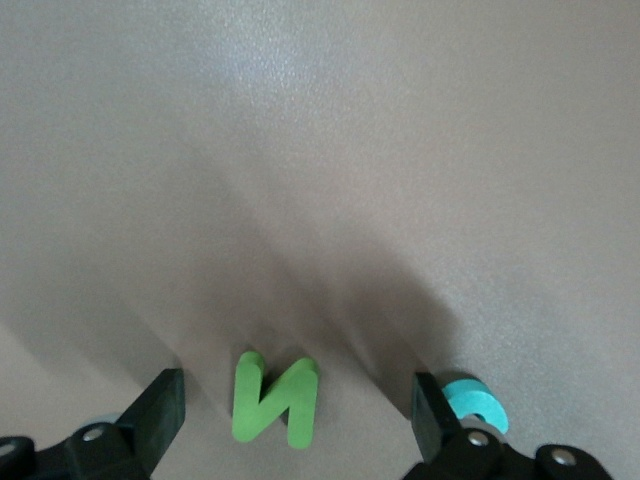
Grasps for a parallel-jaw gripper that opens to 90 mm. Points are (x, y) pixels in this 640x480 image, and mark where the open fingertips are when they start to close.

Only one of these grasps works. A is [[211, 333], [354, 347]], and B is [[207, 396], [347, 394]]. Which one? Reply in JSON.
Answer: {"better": "B", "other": "slips"}

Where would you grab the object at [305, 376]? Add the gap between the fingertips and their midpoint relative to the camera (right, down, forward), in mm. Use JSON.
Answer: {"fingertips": [[207, 388], [346, 406]], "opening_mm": 52, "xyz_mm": [-17, 57, 144]}

